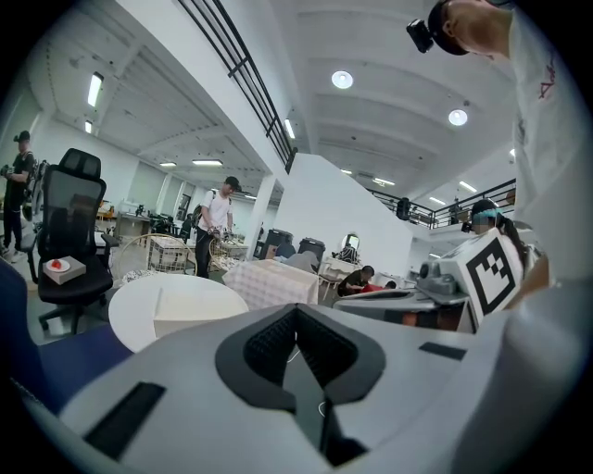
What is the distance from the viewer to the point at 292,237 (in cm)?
358.6

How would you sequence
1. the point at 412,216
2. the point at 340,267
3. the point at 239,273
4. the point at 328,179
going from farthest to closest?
the point at 412,216, the point at 328,179, the point at 340,267, the point at 239,273

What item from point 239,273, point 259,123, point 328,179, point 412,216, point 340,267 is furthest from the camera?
point 412,216

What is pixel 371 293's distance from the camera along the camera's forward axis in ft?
0.530

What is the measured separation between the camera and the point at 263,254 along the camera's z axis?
10.399 ft

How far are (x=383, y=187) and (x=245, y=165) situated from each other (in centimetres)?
804.2

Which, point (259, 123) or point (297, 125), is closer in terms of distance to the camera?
point (259, 123)

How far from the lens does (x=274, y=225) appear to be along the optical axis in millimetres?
4074

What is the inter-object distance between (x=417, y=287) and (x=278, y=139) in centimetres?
415.1

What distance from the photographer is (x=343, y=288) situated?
2.408m

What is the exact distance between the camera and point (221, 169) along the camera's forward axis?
13.627ft

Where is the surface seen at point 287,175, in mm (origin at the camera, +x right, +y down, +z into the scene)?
(-274, -1878, 4074)

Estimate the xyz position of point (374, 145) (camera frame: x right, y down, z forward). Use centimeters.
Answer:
(341.2, -398.1, 502.3)

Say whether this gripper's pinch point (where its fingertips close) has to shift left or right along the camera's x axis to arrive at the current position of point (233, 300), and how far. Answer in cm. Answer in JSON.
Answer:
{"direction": "left", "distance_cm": 21.3}

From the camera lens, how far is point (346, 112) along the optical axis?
395.8 cm

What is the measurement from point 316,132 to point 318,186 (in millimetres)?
3445

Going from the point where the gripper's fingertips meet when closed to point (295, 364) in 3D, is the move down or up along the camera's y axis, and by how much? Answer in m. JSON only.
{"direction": "down", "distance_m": 1.055}

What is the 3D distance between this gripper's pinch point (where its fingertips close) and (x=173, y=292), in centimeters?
45.9

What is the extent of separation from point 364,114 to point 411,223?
460.3 cm

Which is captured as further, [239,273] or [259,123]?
[259,123]

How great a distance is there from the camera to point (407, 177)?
593.3 centimetres

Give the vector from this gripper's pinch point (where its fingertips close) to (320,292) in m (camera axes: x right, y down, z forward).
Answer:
(0.505, 1.163, 2.807)

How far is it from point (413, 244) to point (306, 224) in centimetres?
544.6

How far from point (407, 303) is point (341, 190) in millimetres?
4106

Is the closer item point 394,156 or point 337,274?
point 337,274

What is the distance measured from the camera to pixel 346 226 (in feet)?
12.092

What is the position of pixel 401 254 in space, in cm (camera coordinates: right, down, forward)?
(291.6, 48.8, 334.7)
